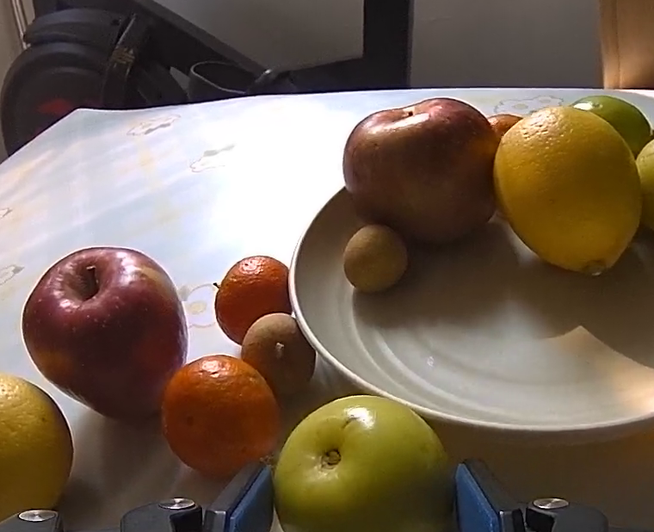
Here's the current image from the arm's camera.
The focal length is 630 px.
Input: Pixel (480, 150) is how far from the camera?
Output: Looking through the camera, pixel (480, 150) is about 245 millimeters away.
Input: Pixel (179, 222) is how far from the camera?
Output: Looking through the camera, pixel (179, 222) is about 363 millimeters away.
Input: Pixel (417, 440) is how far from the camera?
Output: Looking through the camera, pixel (417, 440) is about 132 millimeters away.
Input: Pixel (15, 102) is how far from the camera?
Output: Looking through the camera, pixel (15, 102) is about 1086 millimeters away.
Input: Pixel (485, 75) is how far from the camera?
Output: Looking through the camera, pixel (485, 75) is about 1053 millimeters away.
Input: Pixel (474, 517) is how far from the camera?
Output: Looking through the camera, pixel (474, 517) is about 109 millimeters away.
